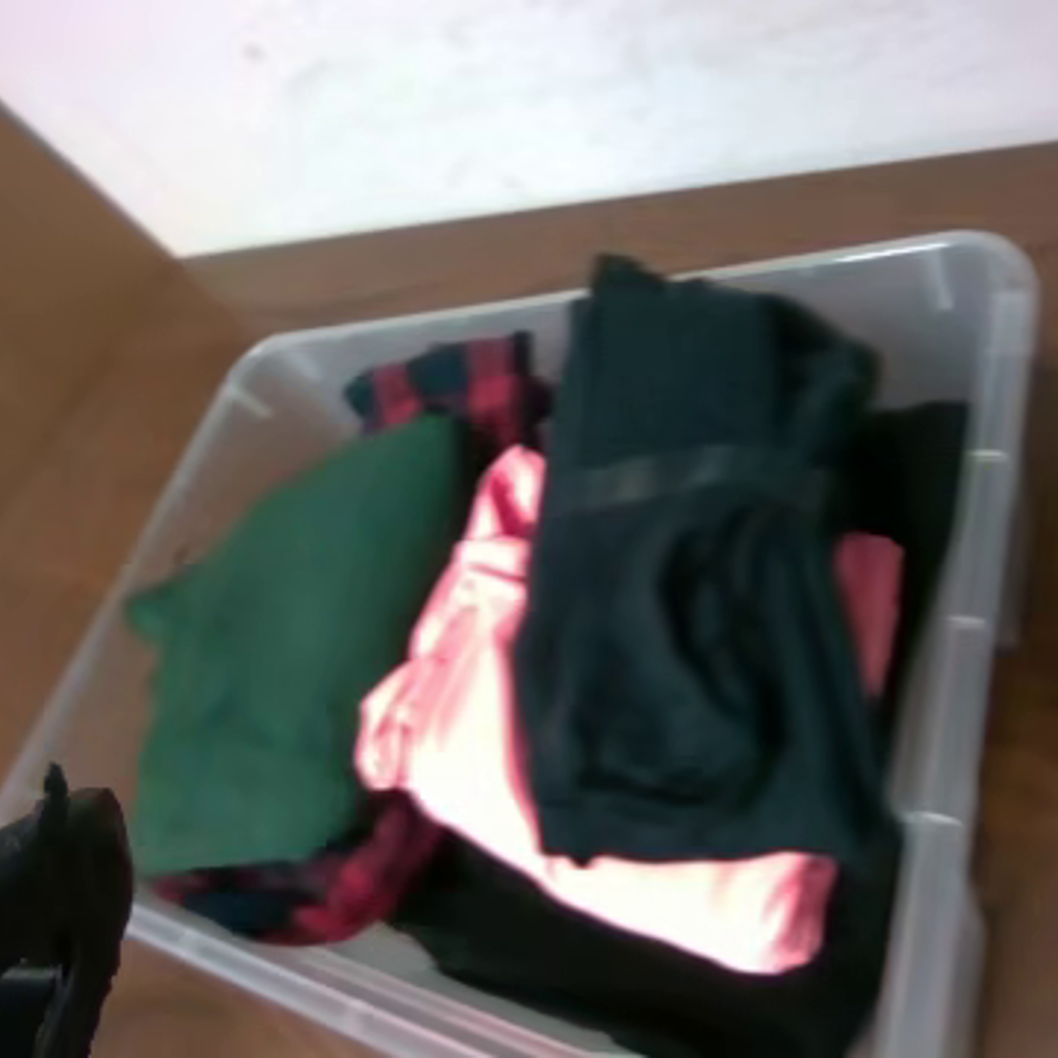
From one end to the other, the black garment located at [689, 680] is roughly 175 millimetres.
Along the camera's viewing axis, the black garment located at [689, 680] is 240 millimetres out.
